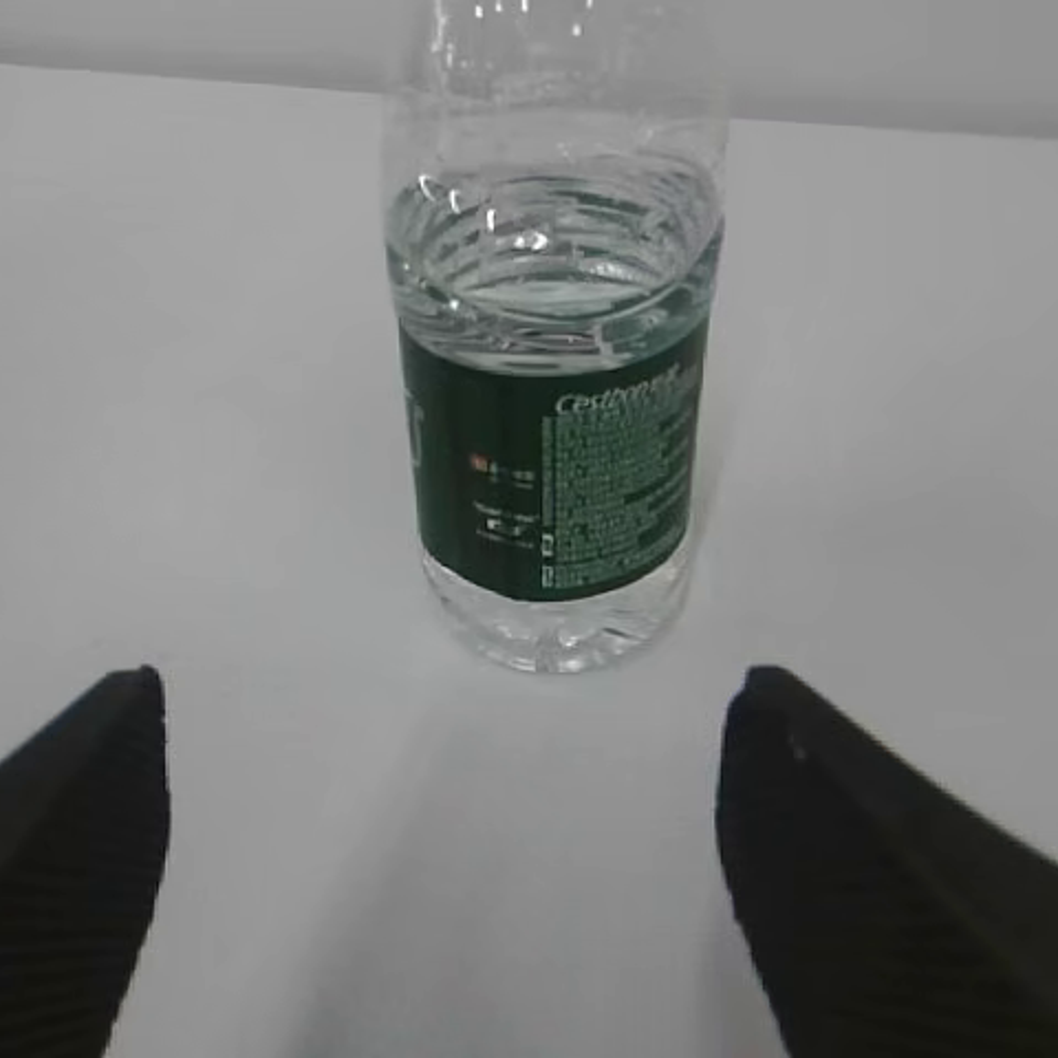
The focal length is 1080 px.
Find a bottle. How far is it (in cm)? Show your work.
Position in the image: (569, 541)
Opposite edges: (402, 336), (706, 336)
Span in pixels = 706 - 402 = 304 px
Physical span ≈ 5.6 cm
Distance from the camera = focal length * physical span / span in pixels = 1080 * 5.6 / 304 = 19.9 cm
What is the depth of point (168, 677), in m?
0.243
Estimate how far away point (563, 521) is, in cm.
20.8
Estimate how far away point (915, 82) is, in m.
0.447
